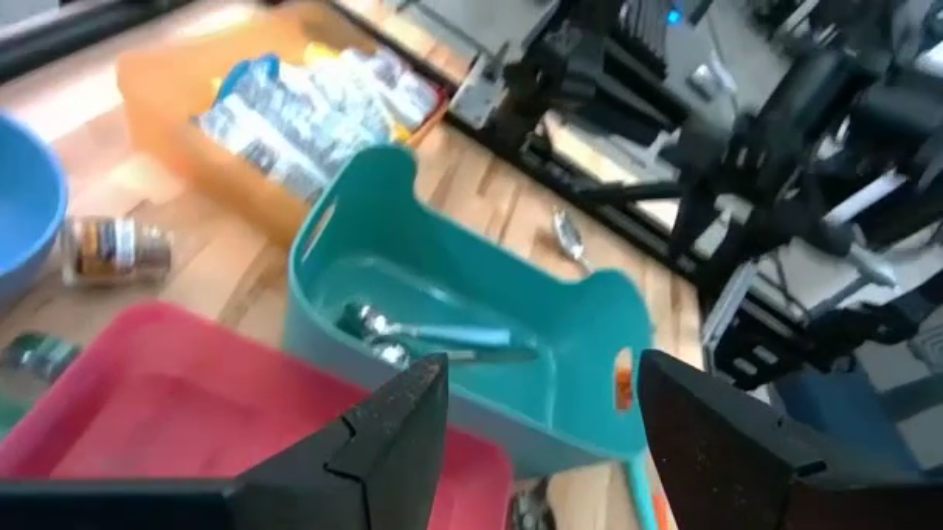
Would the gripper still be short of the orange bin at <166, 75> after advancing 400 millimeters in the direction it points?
Nope.
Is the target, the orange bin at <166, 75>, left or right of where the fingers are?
Left.
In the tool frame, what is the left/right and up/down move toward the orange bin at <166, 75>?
Left: 281 millimeters / up: 77 millimeters.
